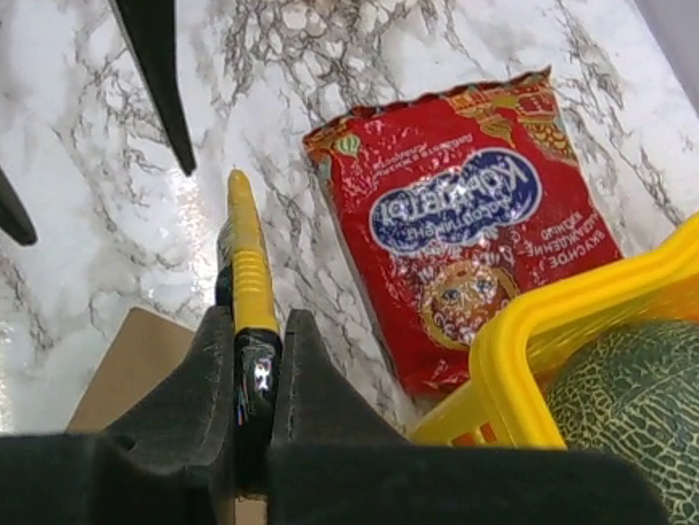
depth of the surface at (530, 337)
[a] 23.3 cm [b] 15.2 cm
a
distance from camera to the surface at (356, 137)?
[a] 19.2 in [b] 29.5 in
a
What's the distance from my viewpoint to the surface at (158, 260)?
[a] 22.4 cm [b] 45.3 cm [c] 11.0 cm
b
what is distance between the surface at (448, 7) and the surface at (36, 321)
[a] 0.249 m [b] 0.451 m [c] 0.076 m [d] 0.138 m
b
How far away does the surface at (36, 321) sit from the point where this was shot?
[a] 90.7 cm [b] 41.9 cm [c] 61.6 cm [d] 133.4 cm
b
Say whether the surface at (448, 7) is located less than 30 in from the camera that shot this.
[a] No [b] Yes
b
